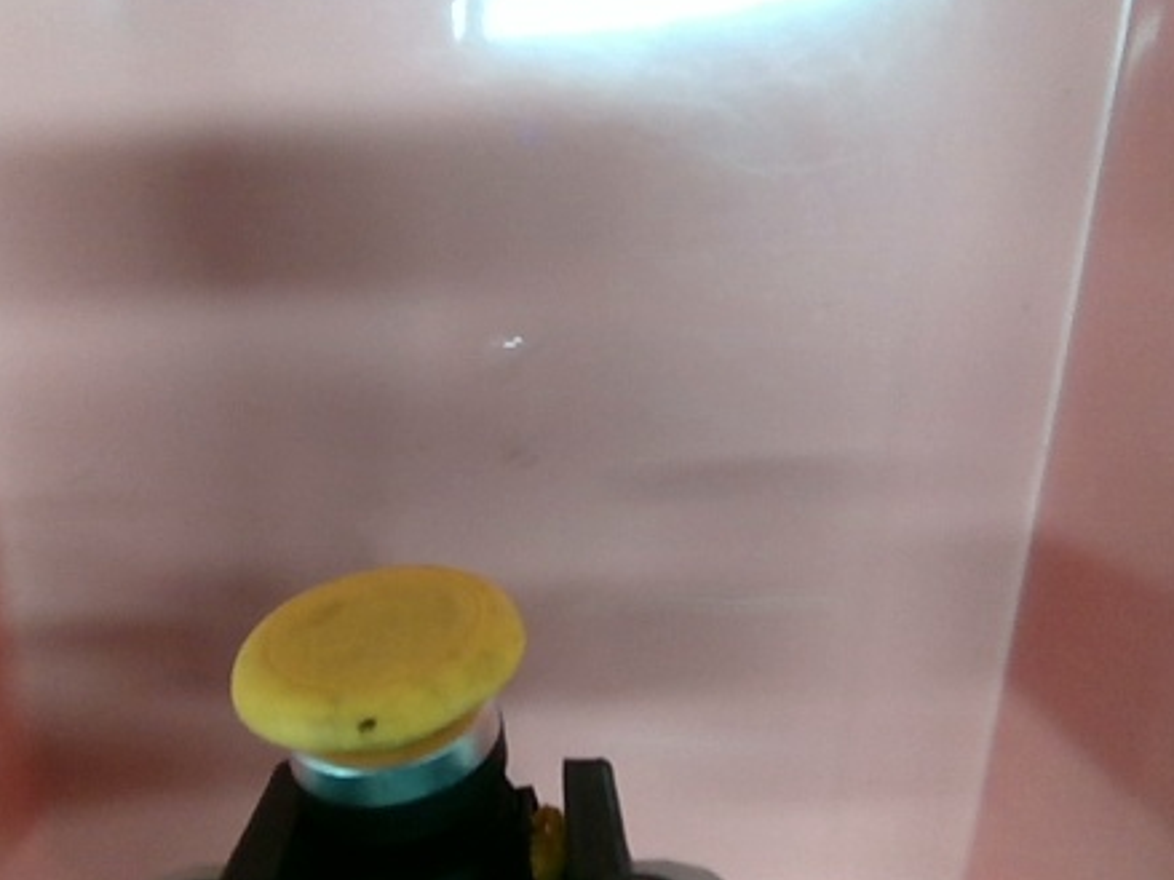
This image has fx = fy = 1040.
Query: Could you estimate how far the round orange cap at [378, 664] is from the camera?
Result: 5.2 in
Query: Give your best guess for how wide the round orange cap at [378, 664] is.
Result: 1.5 in
